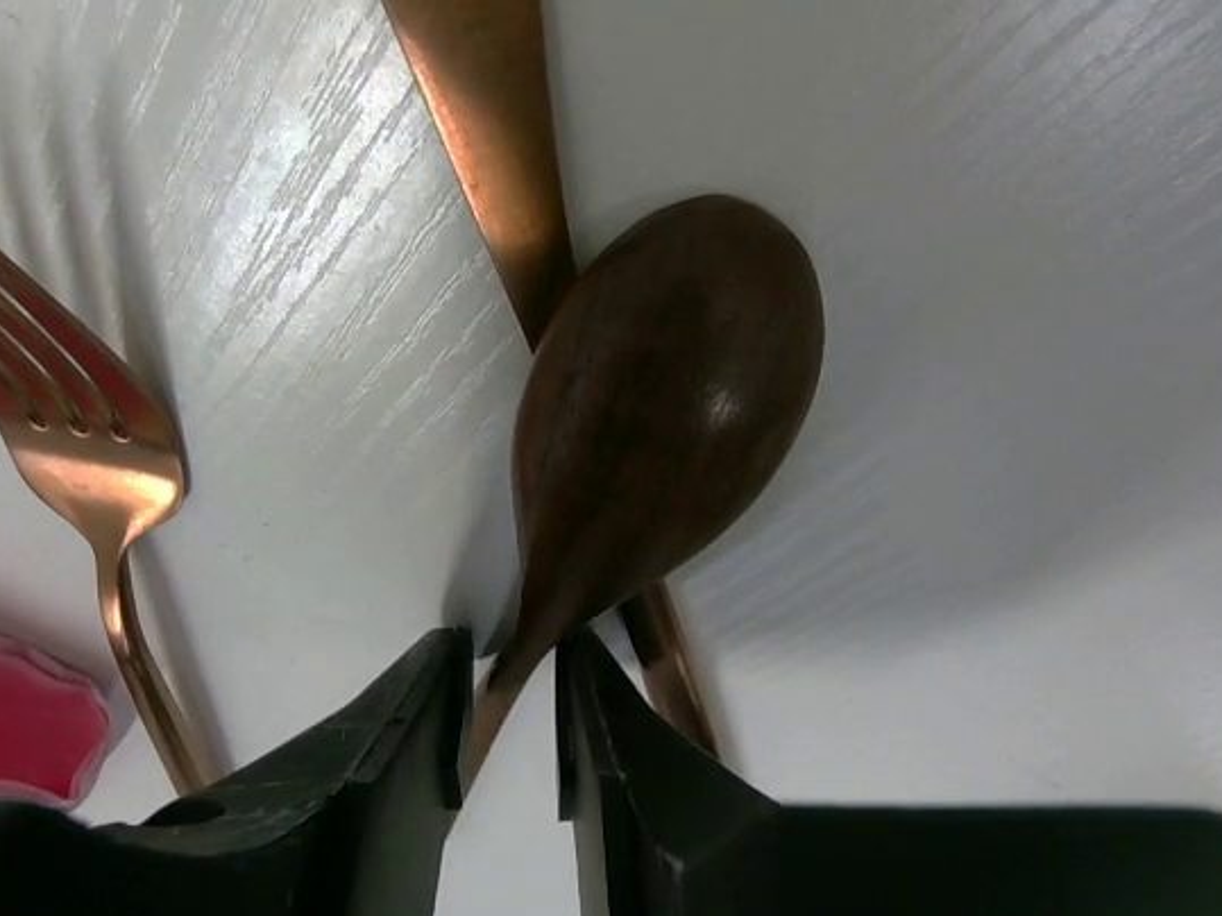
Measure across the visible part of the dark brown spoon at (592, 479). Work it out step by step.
True size: about 3.1 cm
Endpoints: (519, 407), (681, 566)
Size in the image = sqrt((681 - 519)^2 + (566 - 407)^2) = 227 px
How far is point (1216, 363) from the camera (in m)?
0.102
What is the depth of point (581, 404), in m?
0.104
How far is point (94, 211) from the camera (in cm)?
10.4
